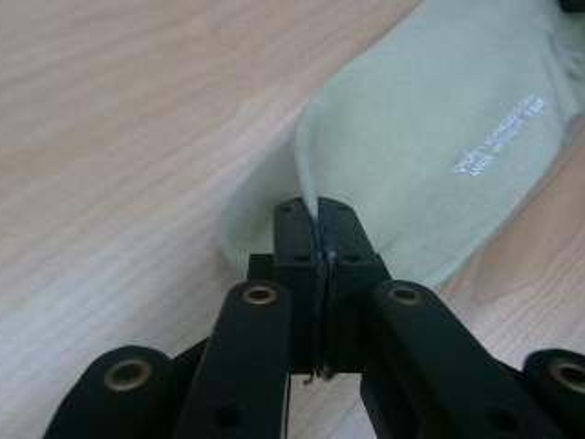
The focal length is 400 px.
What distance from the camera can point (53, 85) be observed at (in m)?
0.175

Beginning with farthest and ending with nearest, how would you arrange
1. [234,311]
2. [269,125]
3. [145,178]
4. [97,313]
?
[269,125] → [145,178] → [97,313] → [234,311]

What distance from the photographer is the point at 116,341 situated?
130 mm

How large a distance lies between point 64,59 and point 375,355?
19.5cm

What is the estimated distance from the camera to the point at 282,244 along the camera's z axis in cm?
8.9

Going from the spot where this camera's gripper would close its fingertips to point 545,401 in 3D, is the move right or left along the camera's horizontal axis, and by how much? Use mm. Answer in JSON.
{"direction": "right", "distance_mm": 31}

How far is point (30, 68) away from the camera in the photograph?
0.584 ft

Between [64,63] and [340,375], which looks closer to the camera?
[340,375]

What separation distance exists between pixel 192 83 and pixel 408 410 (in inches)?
6.61

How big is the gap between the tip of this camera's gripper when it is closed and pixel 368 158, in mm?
64

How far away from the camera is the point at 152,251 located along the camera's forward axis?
14.6cm

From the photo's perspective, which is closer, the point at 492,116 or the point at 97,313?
the point at 97,313

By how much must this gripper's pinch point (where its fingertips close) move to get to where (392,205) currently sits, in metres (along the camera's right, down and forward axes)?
(0.034, -0.012, 0.042)

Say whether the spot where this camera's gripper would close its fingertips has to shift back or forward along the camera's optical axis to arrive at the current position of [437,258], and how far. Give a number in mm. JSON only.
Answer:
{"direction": "forward", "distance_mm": 33}

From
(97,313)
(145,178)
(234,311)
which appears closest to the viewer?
(234,311)

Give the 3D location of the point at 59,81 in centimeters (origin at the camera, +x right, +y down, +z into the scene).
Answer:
(-10.8, -6.4, 17.7)

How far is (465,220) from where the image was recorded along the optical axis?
0.158 metres

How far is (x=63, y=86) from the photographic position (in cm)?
17.6

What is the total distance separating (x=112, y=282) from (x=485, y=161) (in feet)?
0.516

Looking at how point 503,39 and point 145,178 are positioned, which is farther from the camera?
point 503,39

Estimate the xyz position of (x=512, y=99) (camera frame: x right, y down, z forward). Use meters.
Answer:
(0.101, -0.055, 0.186)

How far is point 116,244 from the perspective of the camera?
0.145 meters

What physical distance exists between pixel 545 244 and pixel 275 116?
128 mm

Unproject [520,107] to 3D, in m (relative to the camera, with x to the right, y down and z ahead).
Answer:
(0.103, -0.051, 0.185)

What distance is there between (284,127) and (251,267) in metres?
0.104

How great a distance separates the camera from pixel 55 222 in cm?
14.6

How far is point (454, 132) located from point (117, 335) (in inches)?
6.16
